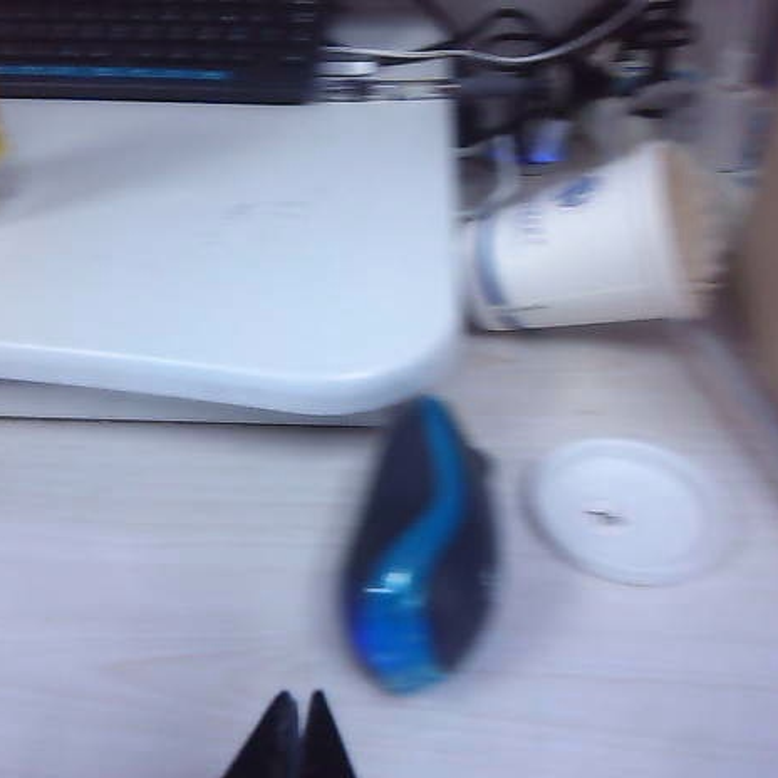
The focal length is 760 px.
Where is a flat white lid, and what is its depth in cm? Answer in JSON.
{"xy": [632, 512], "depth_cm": 28.2}
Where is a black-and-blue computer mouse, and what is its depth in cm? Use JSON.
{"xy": [423, 545], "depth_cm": 20.9}
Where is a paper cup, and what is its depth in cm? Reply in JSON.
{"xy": [592, 243], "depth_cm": 30.8}
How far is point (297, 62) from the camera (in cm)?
45.2
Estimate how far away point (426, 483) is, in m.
0.22
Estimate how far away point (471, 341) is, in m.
0.37
